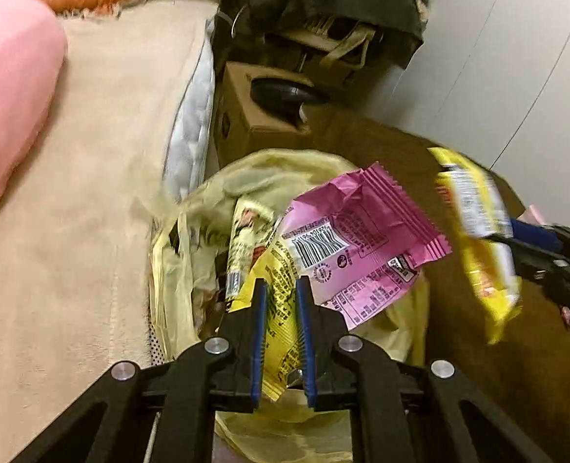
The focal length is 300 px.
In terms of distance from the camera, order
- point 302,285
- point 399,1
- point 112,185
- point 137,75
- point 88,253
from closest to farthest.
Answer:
point 302,285 → point 88,253 → point 112,185 → point 137,75 → point 399,1

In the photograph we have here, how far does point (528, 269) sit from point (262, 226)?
0.212 meters

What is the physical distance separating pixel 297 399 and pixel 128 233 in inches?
6.38

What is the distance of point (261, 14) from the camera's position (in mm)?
816

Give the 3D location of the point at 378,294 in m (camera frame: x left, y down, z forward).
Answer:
(-0.044, 0.030, 0.133)

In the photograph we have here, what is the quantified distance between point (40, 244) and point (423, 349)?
306mm

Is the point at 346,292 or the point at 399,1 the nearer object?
the point at 346,292

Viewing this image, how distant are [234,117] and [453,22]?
3.458 feet

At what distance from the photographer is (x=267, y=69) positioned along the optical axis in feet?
3.257

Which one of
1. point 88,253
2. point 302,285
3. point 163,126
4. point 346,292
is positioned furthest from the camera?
point 163,126

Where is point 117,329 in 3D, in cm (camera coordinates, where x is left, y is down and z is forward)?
(10.0, 6.0, 15.2)

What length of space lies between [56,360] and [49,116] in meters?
0.275

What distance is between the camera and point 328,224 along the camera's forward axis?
137 mm

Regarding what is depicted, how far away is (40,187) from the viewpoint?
18.8 centimetres

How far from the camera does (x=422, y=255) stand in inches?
5.14

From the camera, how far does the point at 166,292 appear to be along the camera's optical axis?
0.178 meters

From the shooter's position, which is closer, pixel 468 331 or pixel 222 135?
pixel 468 331

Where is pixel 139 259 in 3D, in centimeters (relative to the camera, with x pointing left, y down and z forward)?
(9.8, 2.0, 18.5)

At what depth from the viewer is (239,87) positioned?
83.0 cm

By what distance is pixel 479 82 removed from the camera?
0.847m

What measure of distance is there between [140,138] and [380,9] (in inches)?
36.89

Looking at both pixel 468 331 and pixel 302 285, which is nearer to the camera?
pixel 302 285

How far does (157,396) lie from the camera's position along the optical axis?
6.4 cm
